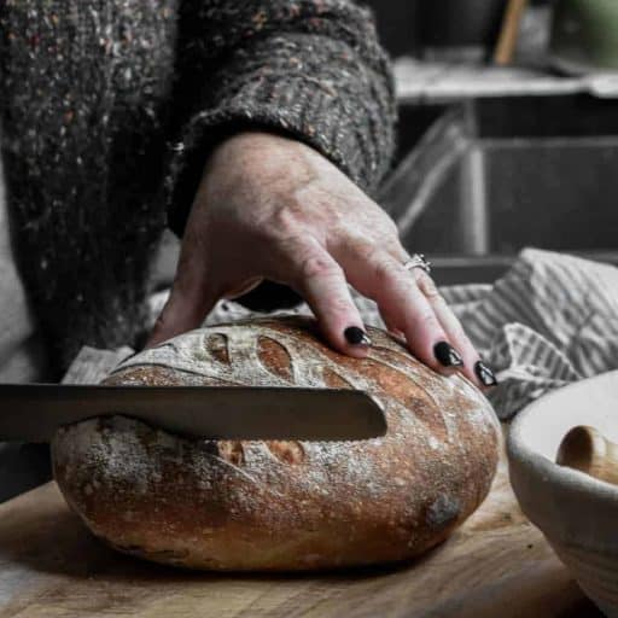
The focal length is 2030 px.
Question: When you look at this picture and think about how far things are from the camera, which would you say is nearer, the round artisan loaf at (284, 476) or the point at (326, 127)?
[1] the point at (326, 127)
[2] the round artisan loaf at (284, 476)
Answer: 2

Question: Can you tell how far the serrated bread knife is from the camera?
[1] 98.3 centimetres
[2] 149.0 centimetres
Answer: 1

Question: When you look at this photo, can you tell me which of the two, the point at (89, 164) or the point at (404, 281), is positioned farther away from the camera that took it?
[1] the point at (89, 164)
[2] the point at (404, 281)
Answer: 1

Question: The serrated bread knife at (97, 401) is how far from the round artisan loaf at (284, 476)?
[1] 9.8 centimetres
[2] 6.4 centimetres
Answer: 1

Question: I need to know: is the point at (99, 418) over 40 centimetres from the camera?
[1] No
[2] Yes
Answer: 2

